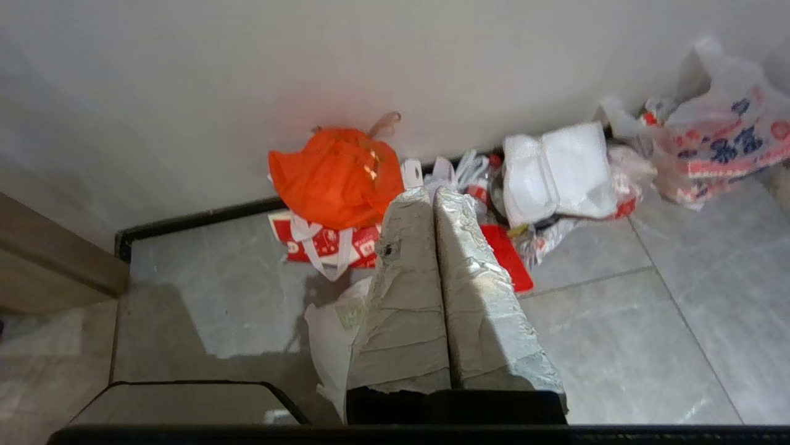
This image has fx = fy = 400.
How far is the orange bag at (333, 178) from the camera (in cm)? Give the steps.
Actual span ≈ 22.9 cm
Endpoints: (277, 191), (399, 165)
Span in the image = √((399 - 277)² + (191 - 165)²) = 125 px
Depth = focal length × actual span / span in the image = 400 × 22.9 / 125 = 73.3 cm
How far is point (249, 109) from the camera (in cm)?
72.2
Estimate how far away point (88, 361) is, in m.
0.861
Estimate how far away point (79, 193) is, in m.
0.817
